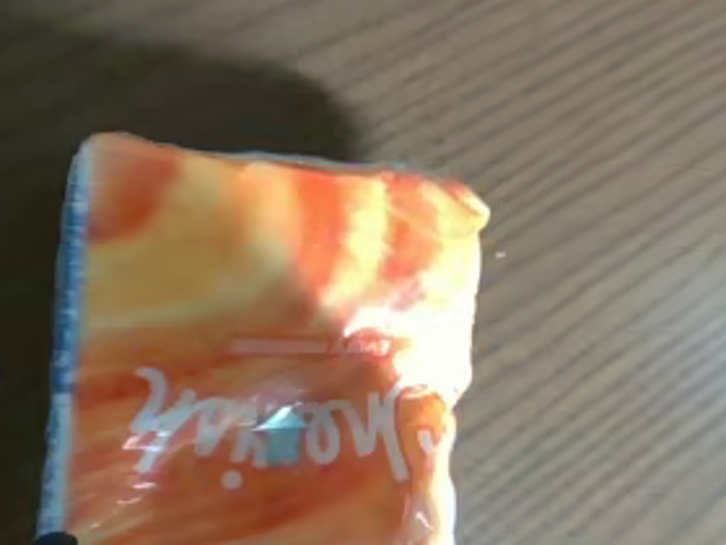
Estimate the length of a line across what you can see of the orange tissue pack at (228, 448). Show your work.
Actual size ≈ 4.9 cm
Opposite edges: (51, 447), (450, 451)
Size in the image = sqrt((450 - 51)^2 + (451 - 447)^2) = 399 px
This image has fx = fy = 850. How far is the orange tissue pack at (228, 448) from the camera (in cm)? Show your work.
Depth = focal length * actual size / size in the image = 850 * 4.9 / 399 = 10.4 cm
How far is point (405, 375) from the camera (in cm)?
10.6
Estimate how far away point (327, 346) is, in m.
0.101
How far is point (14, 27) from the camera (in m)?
0.112
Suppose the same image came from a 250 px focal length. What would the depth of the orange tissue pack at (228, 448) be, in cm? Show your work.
Depth = focal length * actual size / size in the image = 250 * 4.9 / 399 = 3.1 cm
